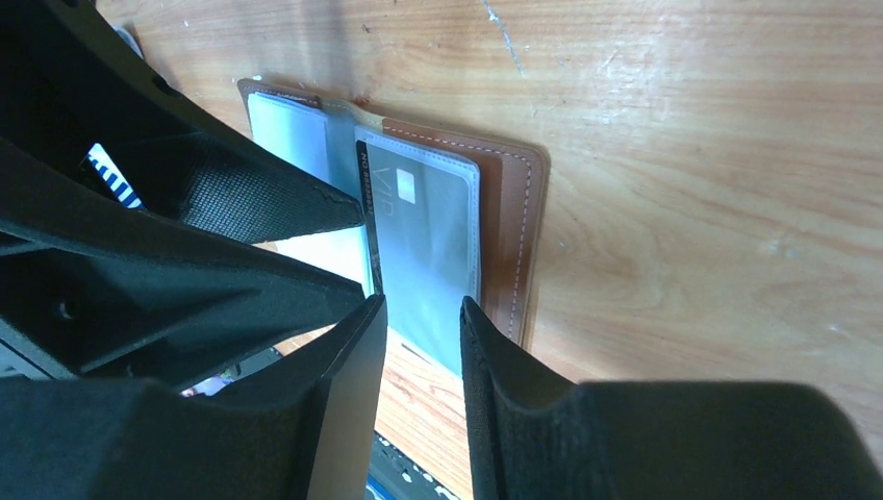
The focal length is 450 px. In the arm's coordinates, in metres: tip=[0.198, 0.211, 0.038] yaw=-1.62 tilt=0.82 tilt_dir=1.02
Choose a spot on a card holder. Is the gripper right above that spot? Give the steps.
Card holder: pixel (513, 164)
Where the gripper would land: (456, 283)
Gap right in the picture ≈ 0.018 m
Gap up in the picture ≈ 0.047 m
Picture right, in the arm's axes = (cos(yaw), sin(yaw)) = (cos(-1.62), sin(-1.62)) = (-0.049, -0.999)
Picture up, in the arm's axes = (-sin(yaw), cos(yaw)) = (0.999, -0.049)
Move = gap right × picture right + gap up × picture up = 0.018 × (-0.049, -0.999) + 0.047 × (0.999, -0.049) = (0.046, -0.020) m
Target = tip + move = (0.198, 0.211) + (0.046, -0.020) = (0.244, 0.191) m
Distance to move = √(0.046² + (-0.020)²) = 0.050 m
Lined up (within 0.02 m)? 0.050 ≥ 0.02, so no
